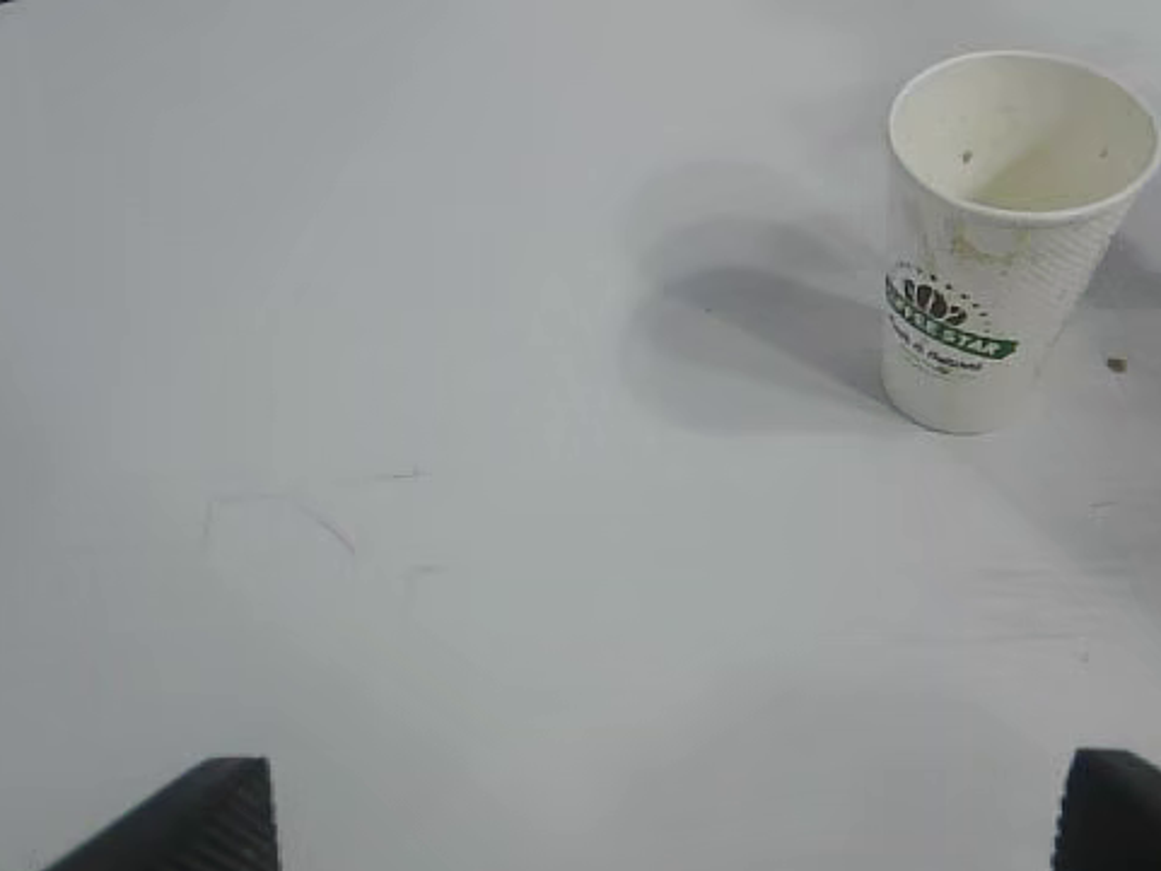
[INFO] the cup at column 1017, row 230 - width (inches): 3.1
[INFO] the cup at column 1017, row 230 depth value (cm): 38.8
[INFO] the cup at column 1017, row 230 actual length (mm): 129
